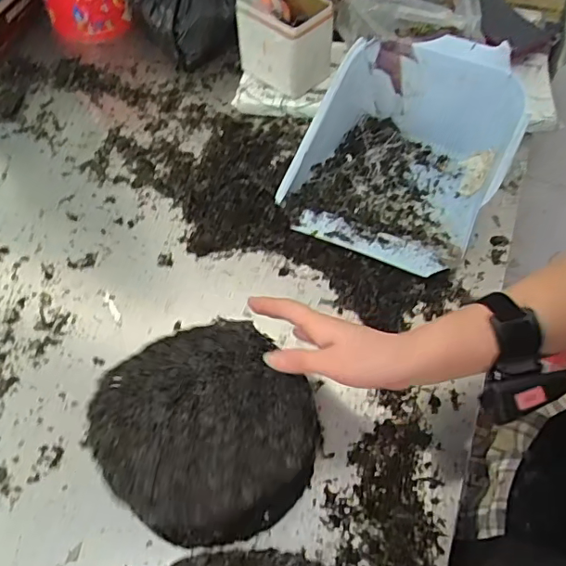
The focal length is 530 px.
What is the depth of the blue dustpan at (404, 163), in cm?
64.7
